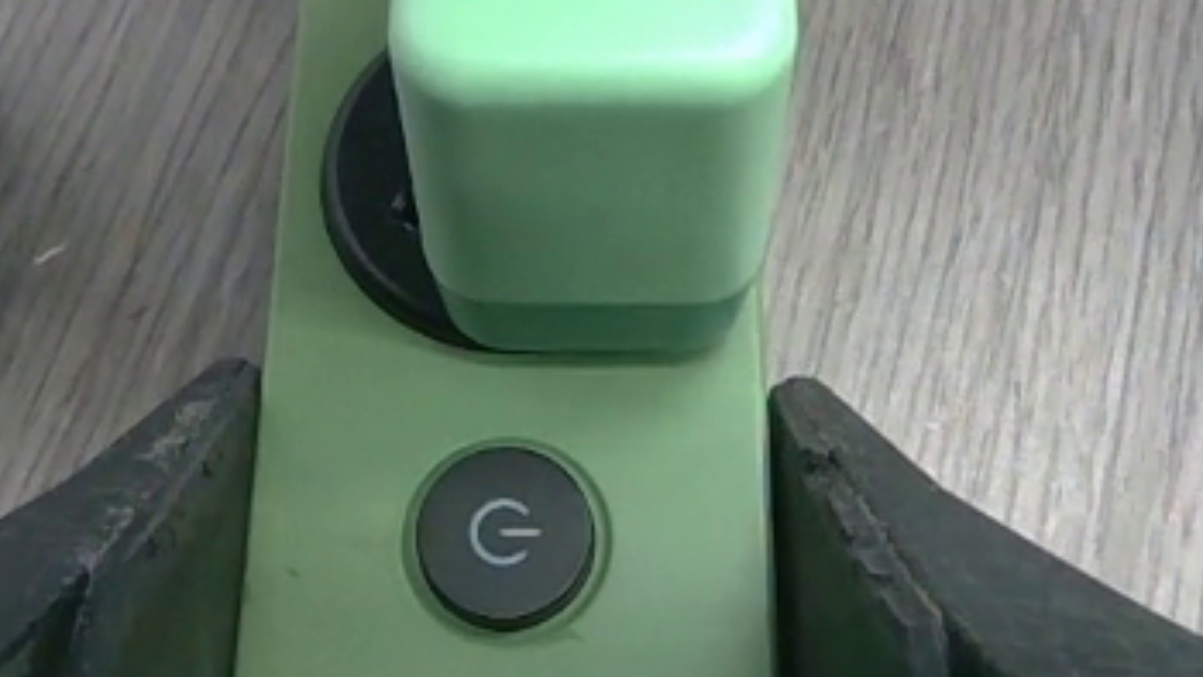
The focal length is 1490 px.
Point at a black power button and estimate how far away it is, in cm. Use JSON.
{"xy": [506, 517], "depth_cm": 12.3}
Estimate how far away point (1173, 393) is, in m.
0.158
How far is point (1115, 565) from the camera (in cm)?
15.0
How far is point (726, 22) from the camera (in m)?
0.091
